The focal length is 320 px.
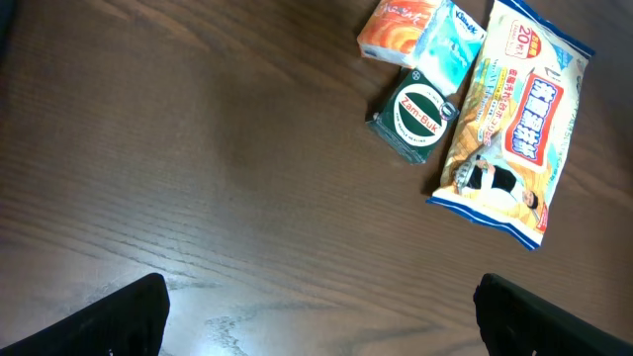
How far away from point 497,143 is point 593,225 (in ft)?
0.67

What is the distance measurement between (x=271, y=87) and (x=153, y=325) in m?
0.22

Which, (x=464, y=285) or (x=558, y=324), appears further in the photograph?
(x=464, y=285)

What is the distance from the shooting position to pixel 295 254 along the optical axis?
281 mm

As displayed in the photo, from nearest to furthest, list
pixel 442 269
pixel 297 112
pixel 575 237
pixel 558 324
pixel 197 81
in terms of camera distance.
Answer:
pixel 558 324 → pixel 197 81 → pixel 297 112 → pixel 442 269 → pixel 575 237

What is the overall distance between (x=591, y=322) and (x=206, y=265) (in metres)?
0.45

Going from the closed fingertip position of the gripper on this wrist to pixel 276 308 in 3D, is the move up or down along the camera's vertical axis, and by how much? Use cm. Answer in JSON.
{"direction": "down", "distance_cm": 7.8}

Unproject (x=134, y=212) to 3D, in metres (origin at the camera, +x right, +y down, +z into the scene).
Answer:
(-0.143, 0.026, 0.246)

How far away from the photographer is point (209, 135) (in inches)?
10.29

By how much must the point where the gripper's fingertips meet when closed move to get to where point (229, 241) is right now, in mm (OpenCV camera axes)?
(-73, 19, 171)

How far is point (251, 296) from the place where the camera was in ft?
0.89

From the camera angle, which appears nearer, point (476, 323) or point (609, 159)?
point (476, 323)

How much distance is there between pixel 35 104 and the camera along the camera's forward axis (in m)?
0.23

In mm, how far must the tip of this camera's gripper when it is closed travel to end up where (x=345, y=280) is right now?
209

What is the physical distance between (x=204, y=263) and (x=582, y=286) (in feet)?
1.39

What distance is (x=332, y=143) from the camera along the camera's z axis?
0.952ft

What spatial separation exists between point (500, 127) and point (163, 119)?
298mm

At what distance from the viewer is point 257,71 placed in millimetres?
272

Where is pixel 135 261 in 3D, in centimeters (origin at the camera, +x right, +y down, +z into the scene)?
(-14.2, 6.4, 24.7)

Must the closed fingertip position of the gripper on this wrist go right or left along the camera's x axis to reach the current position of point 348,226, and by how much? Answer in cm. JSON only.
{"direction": "right", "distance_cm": 2.8}

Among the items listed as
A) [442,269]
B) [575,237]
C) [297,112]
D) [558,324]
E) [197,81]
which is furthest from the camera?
[575,237]

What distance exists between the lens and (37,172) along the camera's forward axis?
0.23 m

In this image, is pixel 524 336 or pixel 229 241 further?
pixel 229 241

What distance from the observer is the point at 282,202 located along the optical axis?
278mm

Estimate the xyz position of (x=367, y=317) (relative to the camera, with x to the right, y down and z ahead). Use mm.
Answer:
(46, 131, 301)

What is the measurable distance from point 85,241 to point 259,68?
19.1cm

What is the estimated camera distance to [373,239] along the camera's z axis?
11.87 inches
